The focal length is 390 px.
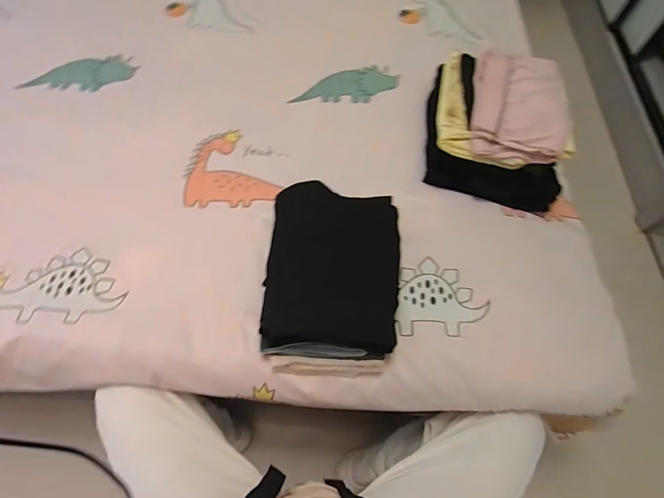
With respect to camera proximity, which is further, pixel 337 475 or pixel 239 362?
pixel 337 475

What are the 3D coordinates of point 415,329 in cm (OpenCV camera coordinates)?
(13.9, 13.6, 65.6)

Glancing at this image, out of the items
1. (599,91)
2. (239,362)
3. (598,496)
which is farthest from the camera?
(599,91)

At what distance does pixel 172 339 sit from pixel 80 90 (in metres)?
0.647

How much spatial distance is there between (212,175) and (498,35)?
89.8 centimetres

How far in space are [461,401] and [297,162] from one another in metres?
0.543

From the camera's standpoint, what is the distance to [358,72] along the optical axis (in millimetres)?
942

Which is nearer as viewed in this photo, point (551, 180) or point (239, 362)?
point (239, 362)

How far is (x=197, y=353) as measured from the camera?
1.973 ft

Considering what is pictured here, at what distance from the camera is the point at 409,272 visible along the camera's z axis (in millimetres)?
714

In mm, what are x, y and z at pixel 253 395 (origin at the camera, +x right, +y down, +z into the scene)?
(-125, 232, 606)

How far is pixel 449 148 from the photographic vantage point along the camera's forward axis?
73.3 cm

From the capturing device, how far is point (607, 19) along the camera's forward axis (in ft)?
4.889

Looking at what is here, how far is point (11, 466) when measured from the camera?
41.0 centimetres

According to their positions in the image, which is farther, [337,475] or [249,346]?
[337,475]

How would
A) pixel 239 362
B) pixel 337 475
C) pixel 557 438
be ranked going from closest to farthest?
pixel 239 362 < pixel 557 438 < pixel 337 475

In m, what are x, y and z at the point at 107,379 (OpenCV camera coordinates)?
(-0.342, 0.199, 0.579)

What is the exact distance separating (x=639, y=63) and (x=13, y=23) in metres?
2.021

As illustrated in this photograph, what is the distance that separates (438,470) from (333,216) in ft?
1.504

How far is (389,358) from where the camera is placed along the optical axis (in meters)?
0.627

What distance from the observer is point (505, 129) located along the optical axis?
698mm

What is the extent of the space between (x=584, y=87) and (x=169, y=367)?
194.4 cm

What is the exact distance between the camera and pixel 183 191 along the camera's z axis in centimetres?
75.9
